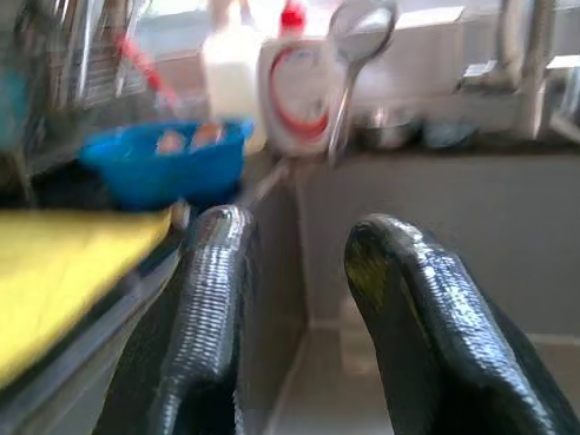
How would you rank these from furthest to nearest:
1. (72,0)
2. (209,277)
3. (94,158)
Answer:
1. (72,0)
2. (94,158)
3. (209,277)

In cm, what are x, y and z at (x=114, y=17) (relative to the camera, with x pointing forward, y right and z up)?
(51.7, -19.5, 22.3)

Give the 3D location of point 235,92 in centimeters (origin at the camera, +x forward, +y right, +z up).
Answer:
(53.9, -6.3, 14.3)

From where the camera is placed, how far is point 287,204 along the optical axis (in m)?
0.512

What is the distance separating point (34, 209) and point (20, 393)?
10.84 inches

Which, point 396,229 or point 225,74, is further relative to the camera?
point 225,74

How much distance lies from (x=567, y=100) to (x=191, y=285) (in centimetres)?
45.3

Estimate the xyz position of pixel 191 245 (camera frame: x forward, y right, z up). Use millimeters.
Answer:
(79, -16, -5)

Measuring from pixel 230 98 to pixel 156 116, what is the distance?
0.389ft

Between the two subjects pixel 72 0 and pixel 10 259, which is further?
pixel 72 0

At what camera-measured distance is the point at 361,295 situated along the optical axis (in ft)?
0.326

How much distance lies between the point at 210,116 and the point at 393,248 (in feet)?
1.695

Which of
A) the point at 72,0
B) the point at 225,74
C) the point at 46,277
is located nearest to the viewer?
the point at 46,277

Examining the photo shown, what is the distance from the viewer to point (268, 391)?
44.8 cm

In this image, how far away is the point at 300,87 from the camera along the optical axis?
0.505 m

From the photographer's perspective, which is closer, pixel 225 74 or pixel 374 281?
pixel 374 281

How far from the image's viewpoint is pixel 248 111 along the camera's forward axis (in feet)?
1.772

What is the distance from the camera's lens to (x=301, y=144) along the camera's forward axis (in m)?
0.521

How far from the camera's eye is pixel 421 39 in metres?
0.509

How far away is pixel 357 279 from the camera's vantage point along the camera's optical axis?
10.0 cm

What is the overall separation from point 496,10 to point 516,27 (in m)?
0.056

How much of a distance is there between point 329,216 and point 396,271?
0.467 m

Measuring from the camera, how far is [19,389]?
0.648ft
